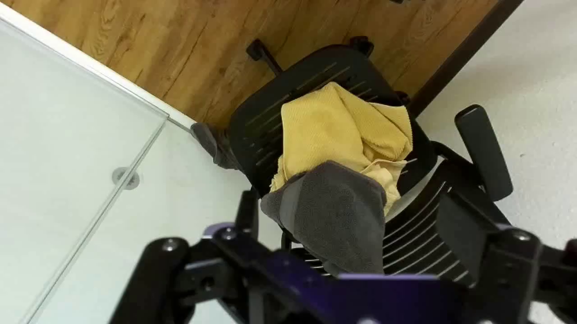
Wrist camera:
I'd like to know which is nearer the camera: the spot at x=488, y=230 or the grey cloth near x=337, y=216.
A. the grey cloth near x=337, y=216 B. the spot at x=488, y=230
B. the spot at x=488, y=230
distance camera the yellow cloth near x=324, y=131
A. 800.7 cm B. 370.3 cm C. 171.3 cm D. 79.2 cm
D. 79.2 cm
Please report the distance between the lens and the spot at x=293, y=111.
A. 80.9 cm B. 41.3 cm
A. 80.9 cm
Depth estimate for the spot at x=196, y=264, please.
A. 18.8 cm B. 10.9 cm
B. 10.9 cm
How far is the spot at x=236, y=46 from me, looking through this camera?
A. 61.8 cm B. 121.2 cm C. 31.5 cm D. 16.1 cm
B. 121.2 cm
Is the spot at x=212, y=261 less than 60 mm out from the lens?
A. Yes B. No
B. No
